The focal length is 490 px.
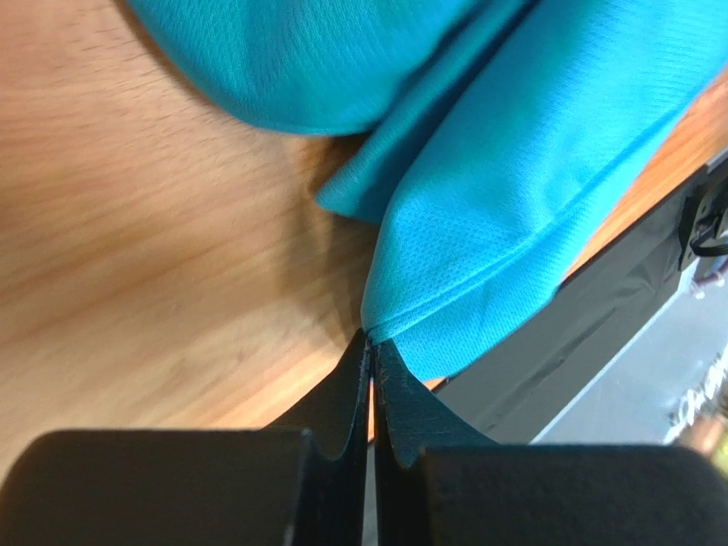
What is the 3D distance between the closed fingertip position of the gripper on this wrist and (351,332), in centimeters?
2.4

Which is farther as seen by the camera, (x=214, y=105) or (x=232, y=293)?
(x=232, y=293)

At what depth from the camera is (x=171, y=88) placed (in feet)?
0.341

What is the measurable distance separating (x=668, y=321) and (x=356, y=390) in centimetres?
43.7

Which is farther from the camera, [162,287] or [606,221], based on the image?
[606,221]

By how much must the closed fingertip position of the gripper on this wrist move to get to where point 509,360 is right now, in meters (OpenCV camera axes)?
(0.075, 0.026, 0.110)

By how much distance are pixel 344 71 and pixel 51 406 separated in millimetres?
104

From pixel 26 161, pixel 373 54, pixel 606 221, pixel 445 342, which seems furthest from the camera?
pixel 606 221

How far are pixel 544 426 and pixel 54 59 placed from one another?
0.332 meters

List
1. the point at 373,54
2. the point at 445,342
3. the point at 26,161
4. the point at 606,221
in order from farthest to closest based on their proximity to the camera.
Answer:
the point at 606,221, the point at 445,342, the point at 373,54, the point at 26,161

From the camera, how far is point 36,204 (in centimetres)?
9.7

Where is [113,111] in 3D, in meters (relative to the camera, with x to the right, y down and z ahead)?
(-0.050, -0.032, 0.099)

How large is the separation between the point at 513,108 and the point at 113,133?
0.303ft

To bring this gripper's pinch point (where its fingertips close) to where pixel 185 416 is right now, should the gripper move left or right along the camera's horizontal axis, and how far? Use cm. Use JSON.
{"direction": "left", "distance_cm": 5.4}

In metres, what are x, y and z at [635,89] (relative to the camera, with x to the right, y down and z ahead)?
(0.072, -0.049, 0.128)

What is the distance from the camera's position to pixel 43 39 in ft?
0.287

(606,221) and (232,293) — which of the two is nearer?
(232,293)

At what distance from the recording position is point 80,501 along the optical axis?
0.030 m

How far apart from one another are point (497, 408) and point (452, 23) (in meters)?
0.210

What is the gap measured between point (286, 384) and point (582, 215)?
0.352 feet

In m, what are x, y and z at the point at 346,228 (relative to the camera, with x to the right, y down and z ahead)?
(-0.005, -0.014, 0.151)

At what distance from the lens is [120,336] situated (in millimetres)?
119

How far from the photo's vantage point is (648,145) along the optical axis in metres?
0.142

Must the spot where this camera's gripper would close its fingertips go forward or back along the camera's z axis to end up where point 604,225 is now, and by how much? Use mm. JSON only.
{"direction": "forward", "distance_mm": 123}

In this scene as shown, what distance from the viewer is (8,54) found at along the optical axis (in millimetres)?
86

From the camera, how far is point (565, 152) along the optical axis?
131 millimetres

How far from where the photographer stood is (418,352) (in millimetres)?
152
